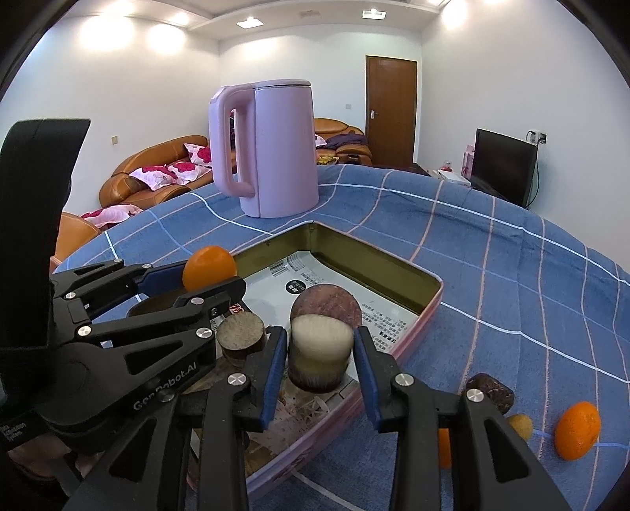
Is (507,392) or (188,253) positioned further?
(188,253)

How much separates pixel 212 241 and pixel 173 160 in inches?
110.87

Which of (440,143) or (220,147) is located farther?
(440,143)

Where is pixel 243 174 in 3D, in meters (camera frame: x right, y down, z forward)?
(-0.109, -0.142, 0.326)

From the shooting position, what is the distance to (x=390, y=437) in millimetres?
117

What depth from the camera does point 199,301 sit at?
4.46 inches

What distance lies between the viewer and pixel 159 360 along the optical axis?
0.075 m

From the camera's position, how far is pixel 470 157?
5.507 ft

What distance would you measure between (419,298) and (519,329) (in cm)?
11.8

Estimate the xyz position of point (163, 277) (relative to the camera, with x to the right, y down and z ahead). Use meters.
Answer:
(-0.102, 0.005, 0.137)

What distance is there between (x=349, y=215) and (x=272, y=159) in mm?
142

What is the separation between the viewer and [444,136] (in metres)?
2.451

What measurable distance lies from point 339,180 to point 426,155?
3686mm

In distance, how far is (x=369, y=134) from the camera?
3617 millimetres

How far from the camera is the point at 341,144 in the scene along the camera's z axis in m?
3.057

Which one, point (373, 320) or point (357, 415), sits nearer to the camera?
point (357, 415)

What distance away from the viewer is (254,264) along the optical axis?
0.219 m

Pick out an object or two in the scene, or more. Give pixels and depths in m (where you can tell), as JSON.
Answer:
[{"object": "round reddish-brown fruit", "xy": [327, 307], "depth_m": 0.145}, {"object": "brown cut disc", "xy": [241, 334], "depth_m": 0.149}, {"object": "dark wrinkled fruit", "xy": [490, 393]}, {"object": "small yellowish fruit", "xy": [520, 427]}, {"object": "blue checked tablecloth", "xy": [531, 283]}]
